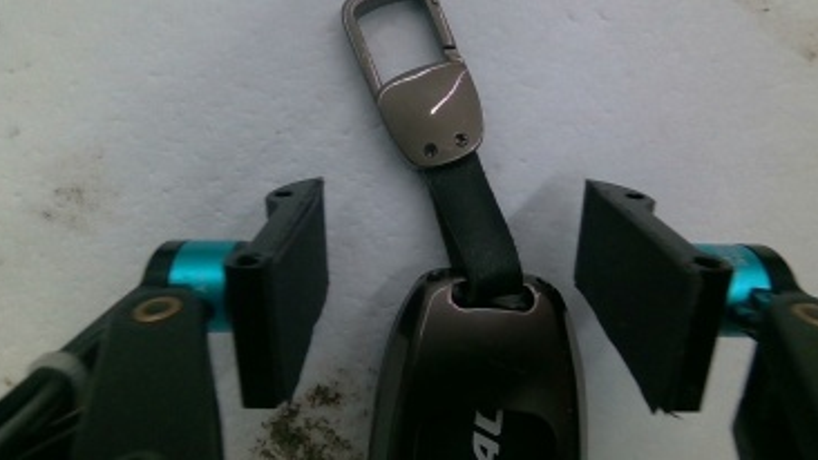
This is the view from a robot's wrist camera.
**Width across the short black strap located at (481, 244), please. Report lengths in m.**
I'd put it at 0.012 m.

**I want to know how far the short black strap located at (481, 244) is from the camera. Report lengths in m.**
Its depth is about 0.094 m.

**How far are the dark glossy key fob located at (477, 387) and the short black strap located at (481, 244) from each other, in m?**
I'd say 0.026 m.

**Need the short black strap located at (481, 244)'s length. Report lengths in m.**
Maybe 0.028 m.

